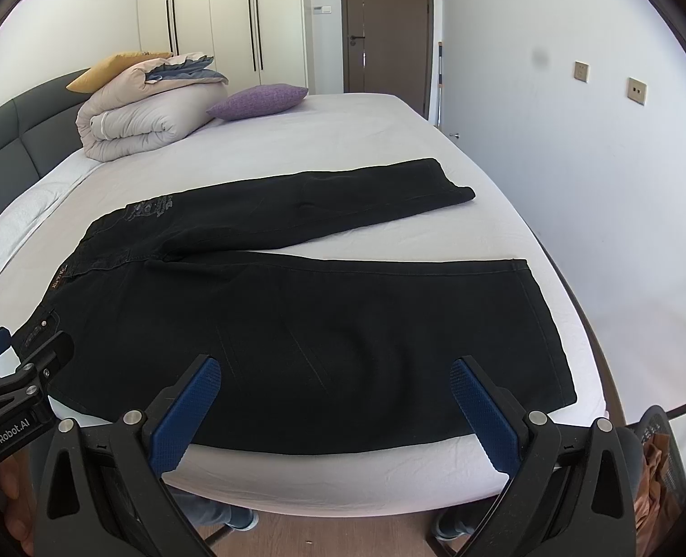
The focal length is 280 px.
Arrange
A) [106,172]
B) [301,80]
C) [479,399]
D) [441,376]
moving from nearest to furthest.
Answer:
[479,399] → [441,376] → [106,172] → [301,80]

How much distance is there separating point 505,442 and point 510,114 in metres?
2.035

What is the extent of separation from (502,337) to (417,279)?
0.406 feet

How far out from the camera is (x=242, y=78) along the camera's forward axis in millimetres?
2097

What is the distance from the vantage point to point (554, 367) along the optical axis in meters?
0.229

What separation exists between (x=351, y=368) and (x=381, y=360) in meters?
0.030

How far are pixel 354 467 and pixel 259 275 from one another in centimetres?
24.4

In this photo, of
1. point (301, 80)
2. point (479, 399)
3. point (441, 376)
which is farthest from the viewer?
point (301, 80)

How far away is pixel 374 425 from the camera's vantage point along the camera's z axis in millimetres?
212

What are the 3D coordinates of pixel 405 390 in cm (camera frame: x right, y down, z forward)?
(5.7, 10.1, 23.4)

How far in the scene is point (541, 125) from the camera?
109.6cm

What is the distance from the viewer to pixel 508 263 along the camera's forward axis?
344mm

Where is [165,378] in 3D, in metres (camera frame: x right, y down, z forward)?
(-0.182, 0.102, 0.229)

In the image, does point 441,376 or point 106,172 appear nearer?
point 441,376

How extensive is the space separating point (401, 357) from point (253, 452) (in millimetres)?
164

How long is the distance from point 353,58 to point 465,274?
10.599 ft

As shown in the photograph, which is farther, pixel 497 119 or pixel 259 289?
pixel 497 119

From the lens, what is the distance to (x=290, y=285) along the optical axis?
1.066 feet

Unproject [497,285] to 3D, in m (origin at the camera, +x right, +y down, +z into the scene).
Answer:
(0.198, 0.008, 0.317)

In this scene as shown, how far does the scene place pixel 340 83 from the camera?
103.65 inches

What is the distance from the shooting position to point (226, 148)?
660 millimetres

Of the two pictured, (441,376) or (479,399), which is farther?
(441,376)

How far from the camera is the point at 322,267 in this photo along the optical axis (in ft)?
1.135
